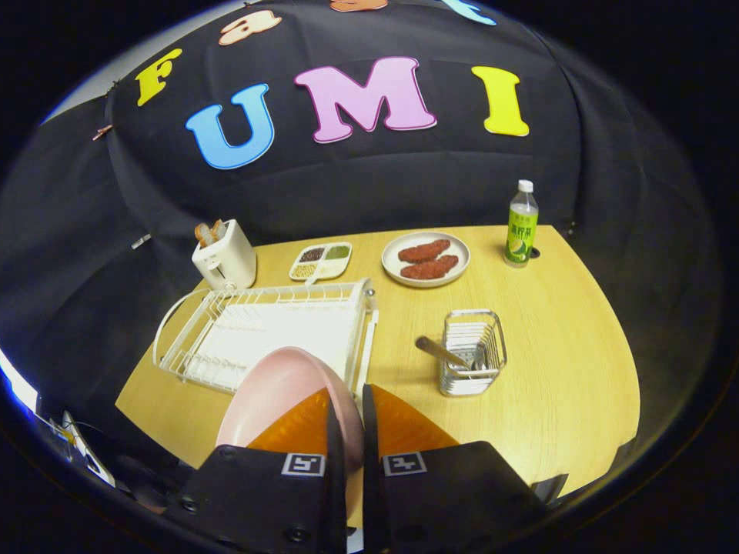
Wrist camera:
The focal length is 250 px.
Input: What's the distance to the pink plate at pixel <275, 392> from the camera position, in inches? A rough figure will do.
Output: 7 inches.
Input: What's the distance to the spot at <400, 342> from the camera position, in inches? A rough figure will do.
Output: 16 inches.
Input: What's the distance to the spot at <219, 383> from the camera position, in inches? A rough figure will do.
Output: 15 inches.
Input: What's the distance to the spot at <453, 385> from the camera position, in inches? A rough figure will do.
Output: 11 inches.
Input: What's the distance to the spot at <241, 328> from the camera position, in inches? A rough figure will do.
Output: 19 inches.
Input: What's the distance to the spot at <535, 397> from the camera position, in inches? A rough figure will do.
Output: 10 inches.
